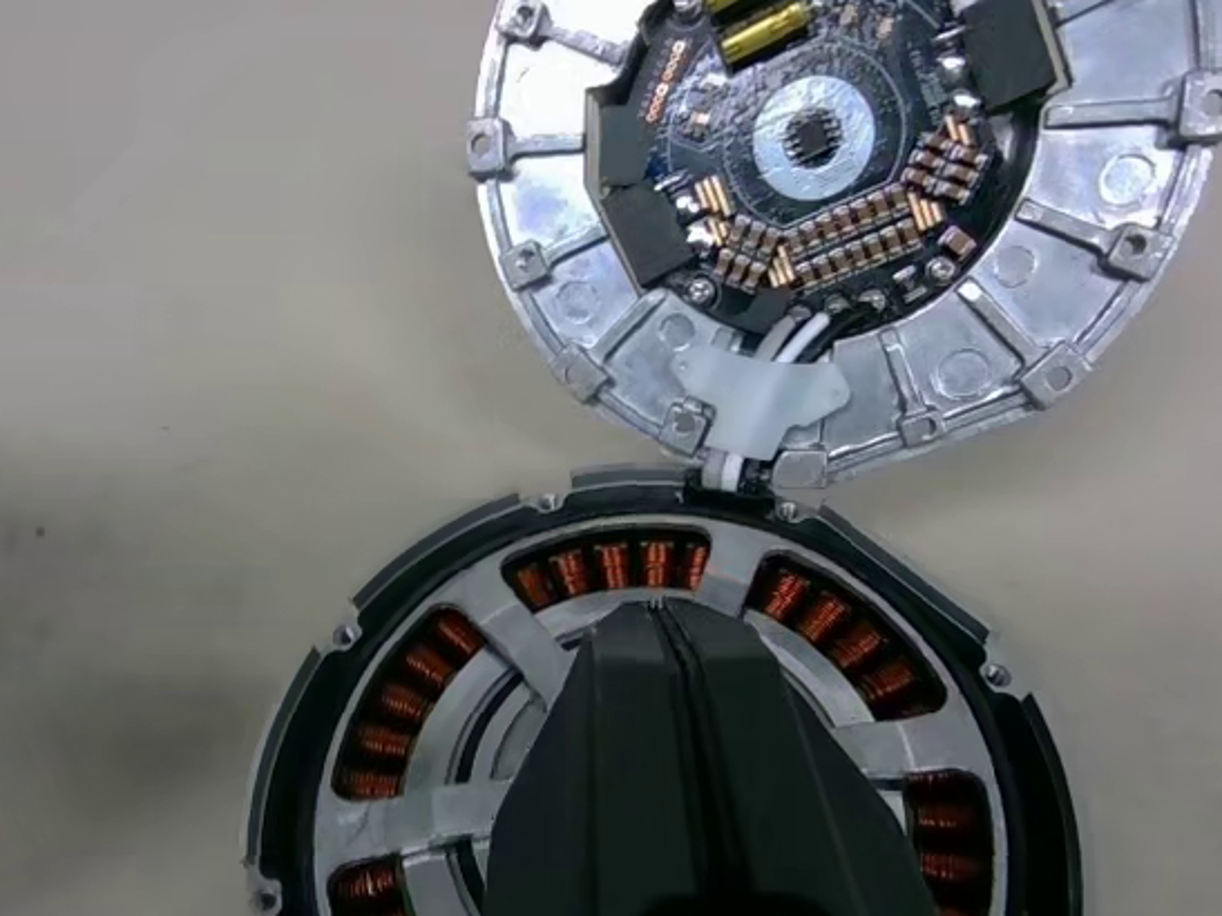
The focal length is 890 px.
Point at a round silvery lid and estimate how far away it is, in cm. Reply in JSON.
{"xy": [820, 237], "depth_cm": 11.0}
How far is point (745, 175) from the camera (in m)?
0.11
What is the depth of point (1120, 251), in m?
0.10
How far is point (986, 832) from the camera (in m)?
0.10
